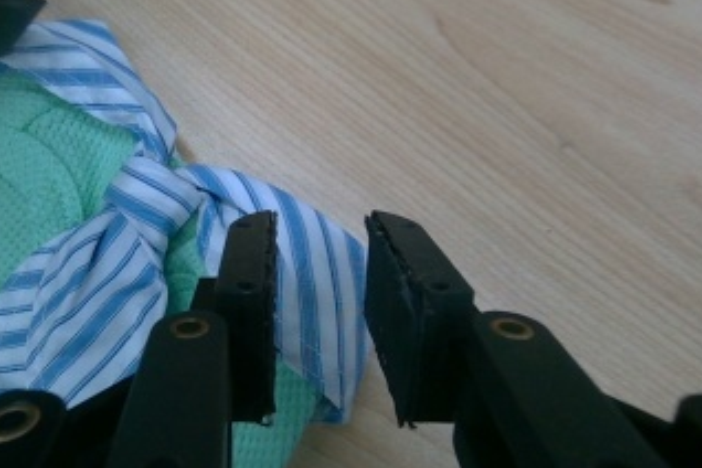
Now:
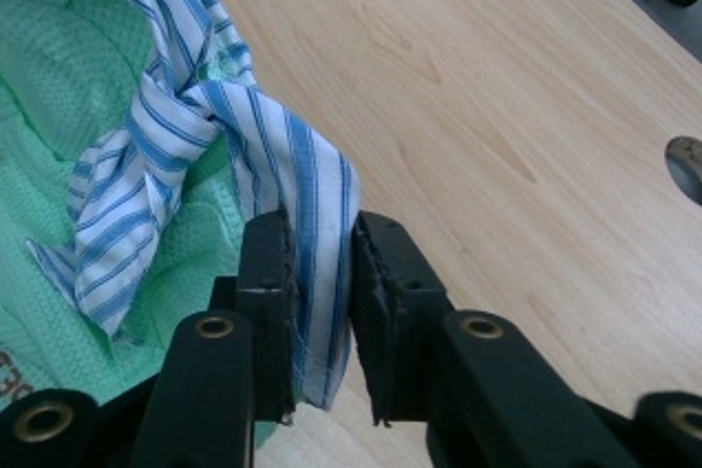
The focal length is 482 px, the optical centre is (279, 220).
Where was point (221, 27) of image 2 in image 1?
moved
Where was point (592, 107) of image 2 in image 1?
out of view
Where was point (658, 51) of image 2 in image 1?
out of view
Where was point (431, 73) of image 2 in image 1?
out of view
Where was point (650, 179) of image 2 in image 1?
out of view
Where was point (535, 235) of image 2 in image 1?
[681, 86]
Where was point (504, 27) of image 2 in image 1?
out of view
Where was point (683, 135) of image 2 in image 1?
out of view
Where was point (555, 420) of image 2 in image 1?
on the gripper
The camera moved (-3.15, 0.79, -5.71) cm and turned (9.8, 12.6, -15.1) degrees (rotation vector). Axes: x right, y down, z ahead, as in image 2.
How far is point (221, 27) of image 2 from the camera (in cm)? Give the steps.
In image 1: it moved, so can't triangulate
Estimated depth ≈ 10.0 cm
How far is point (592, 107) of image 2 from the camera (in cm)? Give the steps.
In image 1: out of view, so can't triangulate
Estimated depth ≈ 27.5 cm
